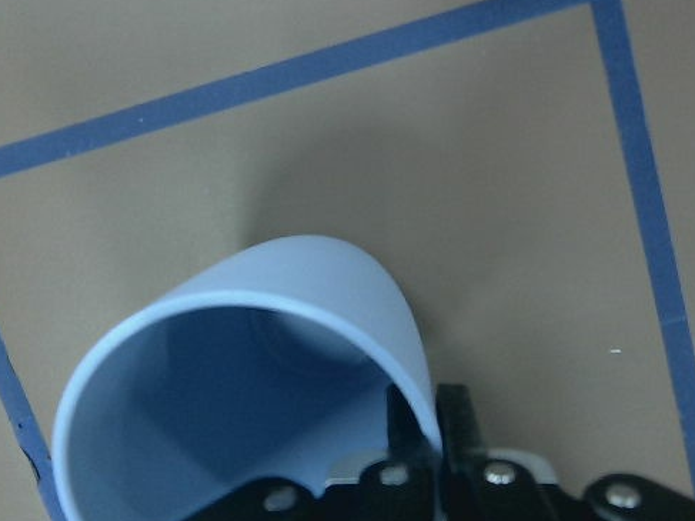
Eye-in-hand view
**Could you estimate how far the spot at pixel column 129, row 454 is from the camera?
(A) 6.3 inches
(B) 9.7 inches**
A

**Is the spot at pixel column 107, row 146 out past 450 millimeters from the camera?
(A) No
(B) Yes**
A

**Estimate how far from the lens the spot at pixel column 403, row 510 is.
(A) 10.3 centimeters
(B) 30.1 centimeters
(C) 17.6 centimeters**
A

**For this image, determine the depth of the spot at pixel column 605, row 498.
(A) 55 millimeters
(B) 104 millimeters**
B

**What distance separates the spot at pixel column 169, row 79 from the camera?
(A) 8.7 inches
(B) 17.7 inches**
A

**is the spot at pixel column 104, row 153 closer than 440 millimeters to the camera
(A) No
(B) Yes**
B

